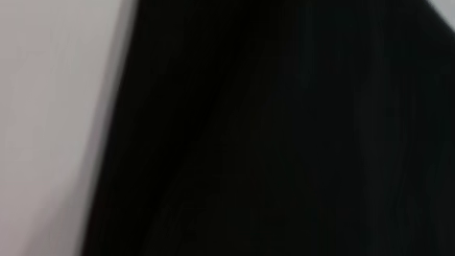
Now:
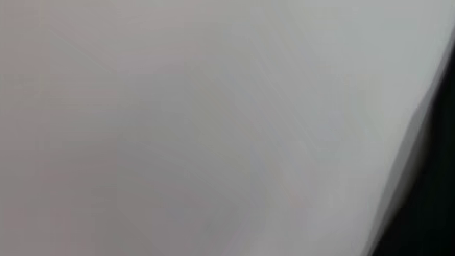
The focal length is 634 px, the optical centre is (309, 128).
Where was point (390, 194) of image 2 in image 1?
[126, 39]
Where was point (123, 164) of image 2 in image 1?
out of view
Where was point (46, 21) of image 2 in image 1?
out of view
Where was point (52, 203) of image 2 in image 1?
out of view
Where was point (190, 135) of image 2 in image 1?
out of view
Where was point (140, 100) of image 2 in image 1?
out of view
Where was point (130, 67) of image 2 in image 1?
out of view
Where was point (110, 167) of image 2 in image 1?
out of view
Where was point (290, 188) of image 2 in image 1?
out of view
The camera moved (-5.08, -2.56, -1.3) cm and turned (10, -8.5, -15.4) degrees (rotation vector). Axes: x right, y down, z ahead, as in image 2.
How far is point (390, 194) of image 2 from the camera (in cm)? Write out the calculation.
Match in image 1: (126, 39)
Lens distortion: small
Without the rotation = (126, 39) rotated by (-10, 8.5, 15.4) degrees = (240, 119)
Disparity in x = 240 - 390 = -150 px
Pixels from centre = 240 - 309 = -69 px
Depth = (focal length · move right - pixels from centre · move ahead) / disparity = (634 · (-5.08) - (-69) · (-1.3)) / (-150) = (-3220.72 - 89.7) / (-150) = -3310.42 / (-150) = 22.1 cm
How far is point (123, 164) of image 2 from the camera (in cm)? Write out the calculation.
Match in image 1: out of view, so can't triangulate
Depth ≈ 14.4 cm
